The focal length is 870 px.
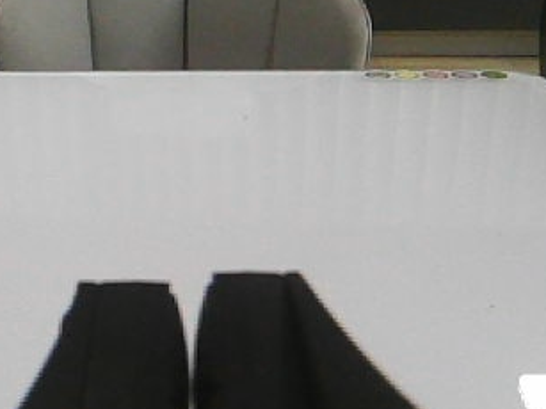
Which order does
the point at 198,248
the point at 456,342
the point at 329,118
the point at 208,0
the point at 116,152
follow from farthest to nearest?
the point at 208,0 > the point at 329,118 > the point at 116,152 > the point at 198,248 > the point at 456,342

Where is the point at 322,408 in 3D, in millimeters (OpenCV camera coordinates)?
(4, 19, 85)

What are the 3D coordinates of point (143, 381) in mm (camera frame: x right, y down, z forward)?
(-13, 17, 88)

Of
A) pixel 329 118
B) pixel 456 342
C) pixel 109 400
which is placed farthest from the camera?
pixel 329 118

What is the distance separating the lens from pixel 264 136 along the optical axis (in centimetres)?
72.8

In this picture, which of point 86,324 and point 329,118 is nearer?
point 86,324

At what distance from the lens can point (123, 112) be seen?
2.515 ft

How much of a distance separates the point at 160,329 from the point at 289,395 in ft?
0.054

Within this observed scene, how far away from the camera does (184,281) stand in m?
0.521

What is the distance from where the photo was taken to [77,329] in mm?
98

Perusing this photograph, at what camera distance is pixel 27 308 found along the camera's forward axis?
1.601ft

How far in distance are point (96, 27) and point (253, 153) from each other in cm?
52.6

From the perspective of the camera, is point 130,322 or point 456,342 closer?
point 130,322

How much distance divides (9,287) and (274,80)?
41.3 cm

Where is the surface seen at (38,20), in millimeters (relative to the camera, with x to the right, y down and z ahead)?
(-299, -233, 1079)

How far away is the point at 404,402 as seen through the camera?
8.8 centimetres

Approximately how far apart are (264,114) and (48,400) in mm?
692

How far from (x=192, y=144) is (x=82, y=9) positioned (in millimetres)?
500

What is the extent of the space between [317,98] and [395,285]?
1.029 ft

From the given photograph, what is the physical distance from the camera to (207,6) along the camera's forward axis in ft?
3.764

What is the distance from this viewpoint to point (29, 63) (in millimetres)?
1078

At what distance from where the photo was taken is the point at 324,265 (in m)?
0.546

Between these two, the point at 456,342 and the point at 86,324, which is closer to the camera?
the point at 86,324
